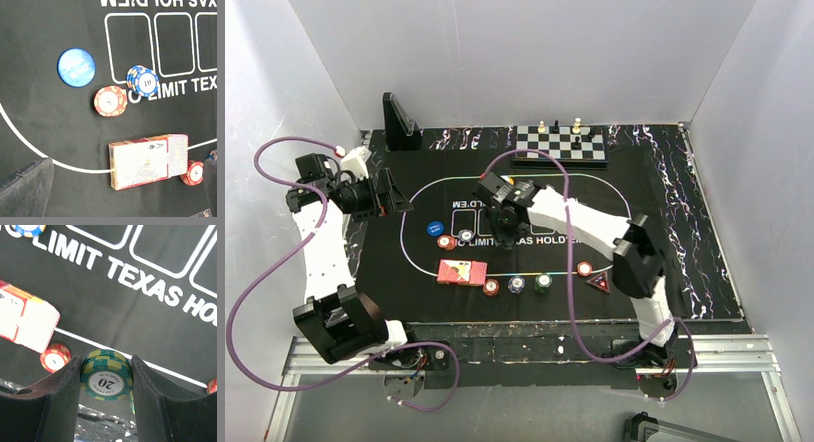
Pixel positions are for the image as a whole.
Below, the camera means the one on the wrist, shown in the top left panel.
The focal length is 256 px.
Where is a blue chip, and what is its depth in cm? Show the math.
Location: (75, 66)
Opposite edges: (67, 50), (85, 85)
Span in pixels = √((85 − 67)² + (85 − 50)²) = 39 px
Physical span ≈ 4.8 cm
Depth = focal length × physical span / span in pixels = 256 × 4.8 / 39 = 31.5 cm
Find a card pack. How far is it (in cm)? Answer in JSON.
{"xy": [148, 161], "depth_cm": 38.0}
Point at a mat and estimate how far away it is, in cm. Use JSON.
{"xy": [25, 119], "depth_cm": 31.4}
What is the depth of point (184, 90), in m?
0.42
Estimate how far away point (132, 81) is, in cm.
36.4
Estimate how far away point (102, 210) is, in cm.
38.2
